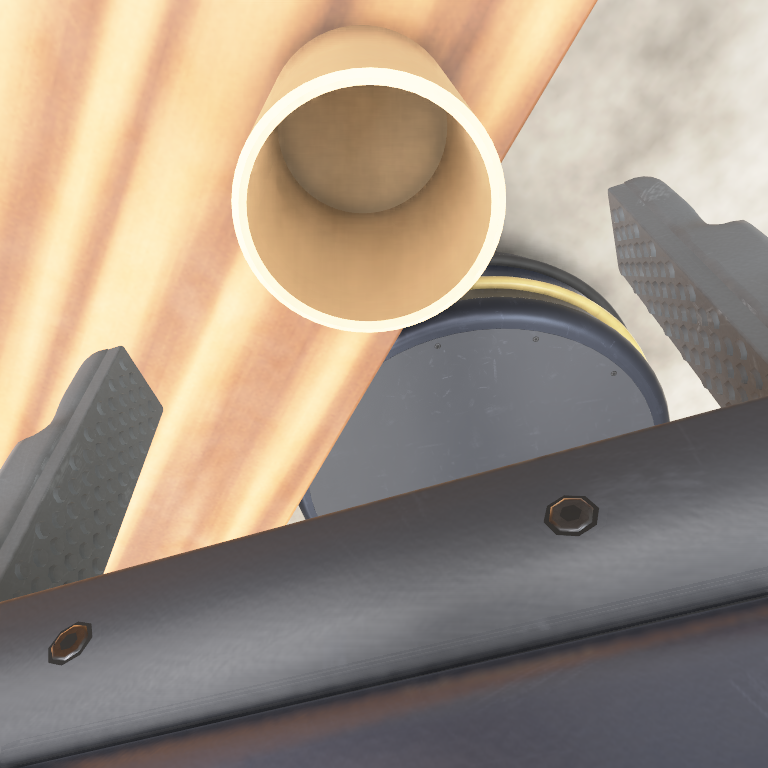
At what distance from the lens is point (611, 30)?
3.063 ft

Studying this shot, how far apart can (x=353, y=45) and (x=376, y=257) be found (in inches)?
2.77

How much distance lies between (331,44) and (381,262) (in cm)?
7.1

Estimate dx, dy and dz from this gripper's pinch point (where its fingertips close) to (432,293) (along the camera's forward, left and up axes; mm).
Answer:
(58, -19, 11)

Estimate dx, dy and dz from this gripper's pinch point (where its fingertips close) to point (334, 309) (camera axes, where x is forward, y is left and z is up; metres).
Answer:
(0.058, 0.011, 0.006)

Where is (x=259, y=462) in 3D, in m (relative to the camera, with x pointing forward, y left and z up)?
(0.360, 0.065, -0.041)

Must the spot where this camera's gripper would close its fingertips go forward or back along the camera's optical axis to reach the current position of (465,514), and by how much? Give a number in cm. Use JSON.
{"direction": "back", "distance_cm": 9.0}

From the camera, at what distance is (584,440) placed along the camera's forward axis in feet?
3.337

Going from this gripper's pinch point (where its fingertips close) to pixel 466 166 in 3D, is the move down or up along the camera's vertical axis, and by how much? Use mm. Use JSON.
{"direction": "up", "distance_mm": 54}

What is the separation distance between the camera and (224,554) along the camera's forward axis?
71 millimetres

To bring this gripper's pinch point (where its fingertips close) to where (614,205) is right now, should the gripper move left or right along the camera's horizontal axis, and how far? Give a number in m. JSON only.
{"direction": "right", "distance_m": 0.051}

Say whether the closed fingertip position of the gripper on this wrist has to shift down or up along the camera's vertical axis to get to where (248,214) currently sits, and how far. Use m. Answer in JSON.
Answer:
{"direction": "up", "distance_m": 0.030}

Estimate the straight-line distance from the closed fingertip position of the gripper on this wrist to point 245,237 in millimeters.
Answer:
56

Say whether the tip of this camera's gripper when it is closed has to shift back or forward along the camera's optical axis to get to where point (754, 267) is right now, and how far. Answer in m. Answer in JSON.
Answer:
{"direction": "back", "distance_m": 0.053}

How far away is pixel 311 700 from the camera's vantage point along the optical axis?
0.188ft

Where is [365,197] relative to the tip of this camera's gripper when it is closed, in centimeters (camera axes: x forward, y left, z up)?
(12.0, 0.3, 5.7)

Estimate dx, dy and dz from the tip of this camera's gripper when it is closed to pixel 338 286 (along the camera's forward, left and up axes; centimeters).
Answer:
(7.0, 1.1, 1.5)

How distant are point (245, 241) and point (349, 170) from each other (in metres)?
0.091

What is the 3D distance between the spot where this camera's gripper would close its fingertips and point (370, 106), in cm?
13.2

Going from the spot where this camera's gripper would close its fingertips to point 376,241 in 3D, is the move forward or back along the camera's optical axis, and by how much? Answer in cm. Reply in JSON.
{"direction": "forward", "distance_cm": 10.1}
